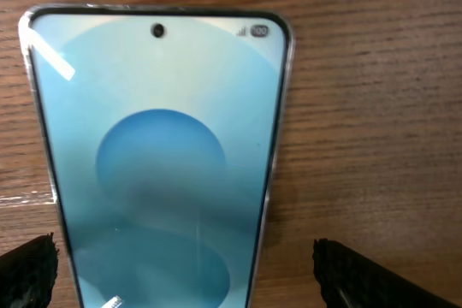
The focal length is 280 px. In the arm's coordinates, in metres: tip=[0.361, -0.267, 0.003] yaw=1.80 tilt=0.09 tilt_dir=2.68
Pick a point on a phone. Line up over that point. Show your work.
Phone: at (159, 79)
Spot straight below the gripper: (187, 243)
Error right in the picture: about -0.008 m
Error up in the picture: about 0.057 m
Picture right, in the arm's axes = (cos(yaw), sin(yaw)) = (cos(1.80), sin(1.80)) = (-0.227, 0.974)
Picture up, in the arm's axes = (-sin(yaw), cos(yaw)) = (-0.974, -0.227)
Move = error right * picture right + error up * picture up = -0.008 * (-0.227, 0.974) + 0.057 * (-0.974, -0.227) = (-0.054, -0.021) m
Goal = tip + move = (0.361, -0.267) + (-0.054, -0.021) = (0.307, -0.288) m
Length of the move = sqrt((-0.054)^2 + (-0.021)^2) = 0.058 m
Lined up to begin with (within 0.02 m)? 0.058 >= 0.02, so no
